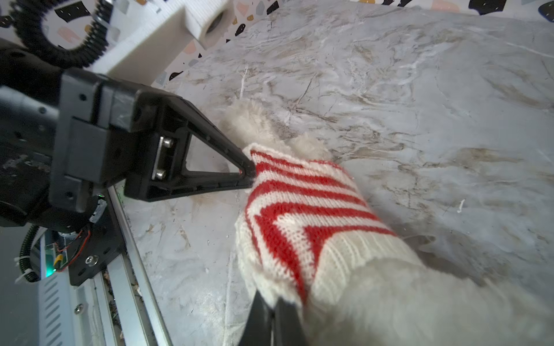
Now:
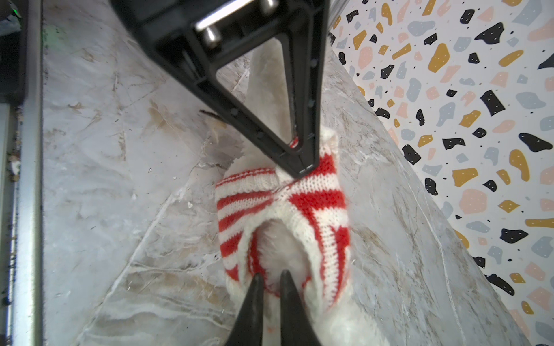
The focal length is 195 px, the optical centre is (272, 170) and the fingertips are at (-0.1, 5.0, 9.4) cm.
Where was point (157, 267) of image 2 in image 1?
[246, 320]
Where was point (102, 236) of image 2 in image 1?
[200, 314]
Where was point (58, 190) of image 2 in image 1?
[163, 295]
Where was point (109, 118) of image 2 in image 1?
[169, 222]
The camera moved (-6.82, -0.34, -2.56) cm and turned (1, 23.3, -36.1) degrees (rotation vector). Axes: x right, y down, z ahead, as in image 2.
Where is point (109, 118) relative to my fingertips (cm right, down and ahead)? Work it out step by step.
In image 1: (169, 222)
Lens distortion: small
Corrected for the turn = (169, 222) rotated by (-1, -23.3, 36.1) degrees = (15, 115)
Parallax in x = 15 - 109 = -94 px
Pixels from centre = 15 - 272 = -257 px
Depth = (focal length * move right - pixels from centre * move ahead) / parallax = (195 * (-6.82) - (-257) * (-2.56)) / (-94) = (-1329.9 - 657.92) / (-94) = -1987.82 / (-94) = 21.1 cm
Right of the camera ~ -17.6 cm
Down from the camera ~ -5.3 cm
From the fingertips = (right, down, depth) - fingertips = (-17.6, -5.3, 21.1) - (-0.1, 5.0, 9.4) = (-17.5, -10.3, 11.7) cm
Between the fingers? no
